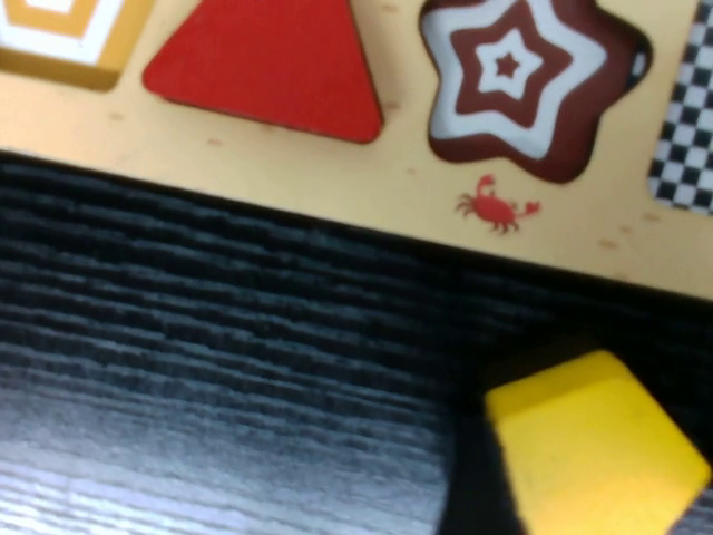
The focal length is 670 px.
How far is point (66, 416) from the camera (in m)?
0.125
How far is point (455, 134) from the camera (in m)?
0.105
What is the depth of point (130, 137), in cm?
10.8
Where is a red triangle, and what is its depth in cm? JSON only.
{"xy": [261, 67], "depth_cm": 9.9}
